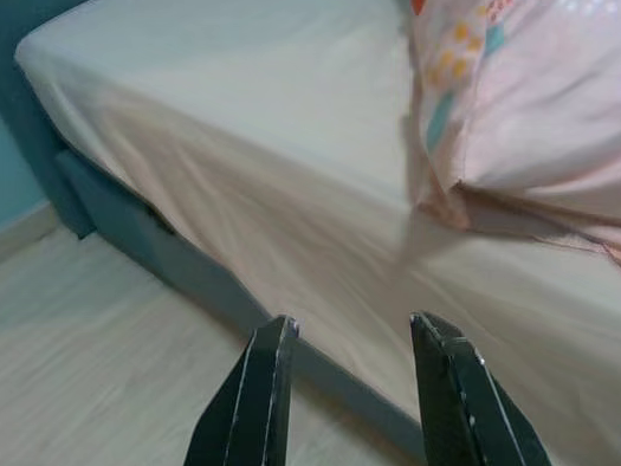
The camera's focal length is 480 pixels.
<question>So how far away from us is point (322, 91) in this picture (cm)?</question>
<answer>53.9</answer>
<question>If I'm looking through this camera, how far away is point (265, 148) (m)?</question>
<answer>0.483</answer>
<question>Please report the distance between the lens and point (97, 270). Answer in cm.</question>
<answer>96.8</answer>
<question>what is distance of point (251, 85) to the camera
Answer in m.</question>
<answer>0.562</answer>
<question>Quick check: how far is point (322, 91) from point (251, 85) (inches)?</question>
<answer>3.4</answer>
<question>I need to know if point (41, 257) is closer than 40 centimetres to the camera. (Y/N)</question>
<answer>N</answer>
